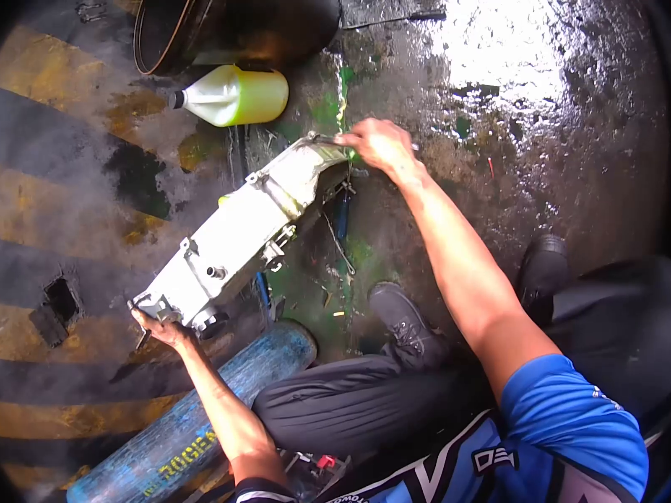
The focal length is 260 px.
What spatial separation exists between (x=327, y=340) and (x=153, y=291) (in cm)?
66.2

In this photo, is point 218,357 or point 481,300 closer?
point 481,300

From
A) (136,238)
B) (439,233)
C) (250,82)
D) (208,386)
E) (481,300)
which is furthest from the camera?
(136,238)

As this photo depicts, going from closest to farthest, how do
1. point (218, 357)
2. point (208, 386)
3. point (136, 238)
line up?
1. point (208, 386)
2. point (136, 238)
3. point (218, 357)

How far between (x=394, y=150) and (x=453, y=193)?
0.203 m

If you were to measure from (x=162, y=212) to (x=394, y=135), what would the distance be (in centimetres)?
58.8

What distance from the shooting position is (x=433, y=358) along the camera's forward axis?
552 mm

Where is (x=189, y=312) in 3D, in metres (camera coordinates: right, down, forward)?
(-0.239, 0.099, 0.369)

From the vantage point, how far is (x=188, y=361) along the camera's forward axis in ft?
1.324

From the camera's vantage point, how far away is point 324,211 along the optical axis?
661mm

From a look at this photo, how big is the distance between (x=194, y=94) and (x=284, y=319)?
843 millimetres

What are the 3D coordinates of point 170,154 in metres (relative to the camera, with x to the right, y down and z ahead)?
(-0.432, -0.255, 0.546)

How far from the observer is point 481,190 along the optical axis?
43.5 centimetres

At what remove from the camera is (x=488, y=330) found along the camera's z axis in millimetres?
250

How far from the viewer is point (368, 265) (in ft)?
2.172

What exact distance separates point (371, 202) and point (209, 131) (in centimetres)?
50.8

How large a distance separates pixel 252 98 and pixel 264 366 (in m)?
0.763

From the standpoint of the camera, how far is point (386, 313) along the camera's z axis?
24.33 inches

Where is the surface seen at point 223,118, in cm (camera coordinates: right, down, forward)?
(-24.4, -29.2, 47.3)

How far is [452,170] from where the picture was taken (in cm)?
45.2

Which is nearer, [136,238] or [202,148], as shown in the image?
[136,238]

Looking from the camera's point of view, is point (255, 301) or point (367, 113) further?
point (255, 301)

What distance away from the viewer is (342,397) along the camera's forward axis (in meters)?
0.412
